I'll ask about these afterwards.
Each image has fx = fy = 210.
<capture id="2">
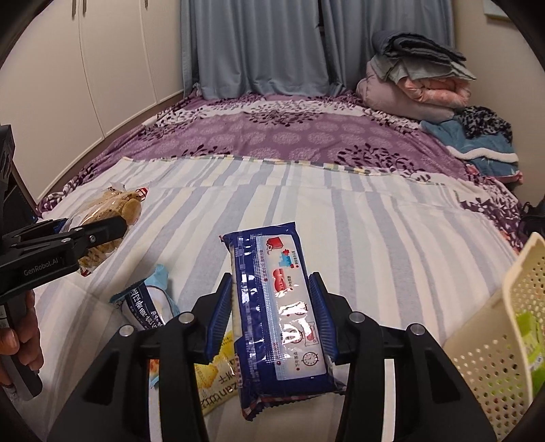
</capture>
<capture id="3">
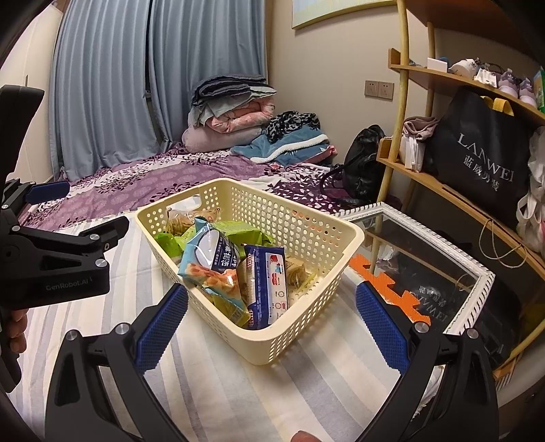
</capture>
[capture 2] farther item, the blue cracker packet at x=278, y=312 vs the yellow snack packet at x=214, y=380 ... The yellow snack packet.
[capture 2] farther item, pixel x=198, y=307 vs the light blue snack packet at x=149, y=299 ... The light blue snack packet at x=149, y=299.
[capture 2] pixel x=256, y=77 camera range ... 43.1 inches.
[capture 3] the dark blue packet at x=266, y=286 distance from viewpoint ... 9.0 inches.
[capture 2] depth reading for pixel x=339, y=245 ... 9.7 inches.
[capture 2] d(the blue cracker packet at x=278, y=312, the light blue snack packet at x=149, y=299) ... 5.1 inches.
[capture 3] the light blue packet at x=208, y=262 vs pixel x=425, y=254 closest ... The light blue packet at x=208, y=262.
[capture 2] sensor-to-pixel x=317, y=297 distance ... 3.7 inches.
